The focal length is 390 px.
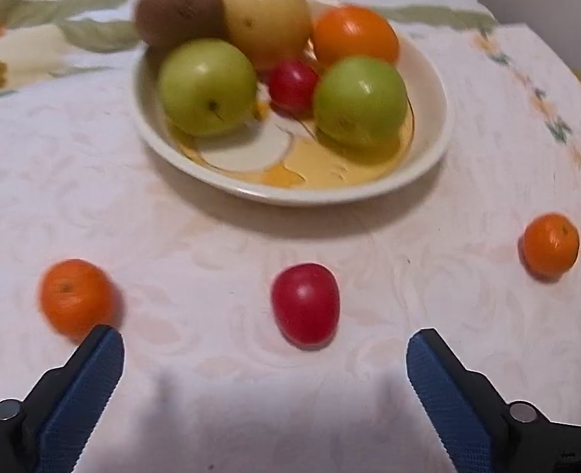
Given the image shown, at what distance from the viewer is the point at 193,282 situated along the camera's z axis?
18.0cm

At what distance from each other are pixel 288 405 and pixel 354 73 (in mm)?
162

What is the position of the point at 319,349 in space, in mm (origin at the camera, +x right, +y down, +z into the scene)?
(13, 51, 171)

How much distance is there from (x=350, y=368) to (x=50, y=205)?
0.182m

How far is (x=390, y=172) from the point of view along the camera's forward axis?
0.211 meters

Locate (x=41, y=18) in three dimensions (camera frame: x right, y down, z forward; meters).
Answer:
(-0.494, -0.437, 0.573)

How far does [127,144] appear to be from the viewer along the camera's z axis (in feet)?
0.713

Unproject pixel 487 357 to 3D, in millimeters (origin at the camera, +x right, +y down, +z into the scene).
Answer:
(101, 62, 174)

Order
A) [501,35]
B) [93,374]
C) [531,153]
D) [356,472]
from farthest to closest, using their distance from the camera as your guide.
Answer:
[501,35]
[531,153]
[356,472]
[93,374]

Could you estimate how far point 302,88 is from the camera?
21.6cm

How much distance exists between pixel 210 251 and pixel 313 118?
106mm

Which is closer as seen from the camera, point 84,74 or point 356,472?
point 356,472

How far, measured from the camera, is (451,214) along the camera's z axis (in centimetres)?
21.5

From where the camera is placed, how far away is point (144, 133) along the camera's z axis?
0.179 metres

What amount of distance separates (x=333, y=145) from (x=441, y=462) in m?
0.180

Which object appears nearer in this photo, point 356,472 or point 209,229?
point 356,472

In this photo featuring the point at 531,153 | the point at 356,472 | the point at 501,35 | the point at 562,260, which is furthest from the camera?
the point at 501,35

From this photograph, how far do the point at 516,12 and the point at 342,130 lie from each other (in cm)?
101.7

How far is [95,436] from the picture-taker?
139 millimetres

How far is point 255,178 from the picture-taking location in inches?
8.08

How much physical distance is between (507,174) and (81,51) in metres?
0.636

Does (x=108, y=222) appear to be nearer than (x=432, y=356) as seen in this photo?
No

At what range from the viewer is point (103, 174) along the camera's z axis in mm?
205
